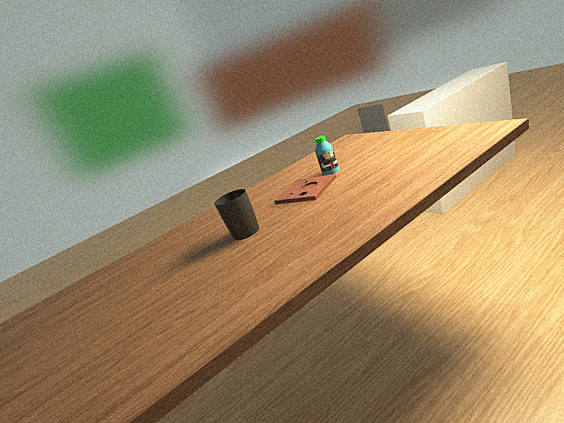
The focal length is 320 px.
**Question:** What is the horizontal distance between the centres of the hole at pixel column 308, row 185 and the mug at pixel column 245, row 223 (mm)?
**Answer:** 239

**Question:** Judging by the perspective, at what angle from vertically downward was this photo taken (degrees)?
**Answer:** 69

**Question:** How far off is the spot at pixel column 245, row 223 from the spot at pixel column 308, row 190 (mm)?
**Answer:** 221

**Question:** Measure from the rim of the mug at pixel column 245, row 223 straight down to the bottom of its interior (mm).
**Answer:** 100

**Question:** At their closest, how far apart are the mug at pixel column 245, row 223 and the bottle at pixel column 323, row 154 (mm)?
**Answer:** 290

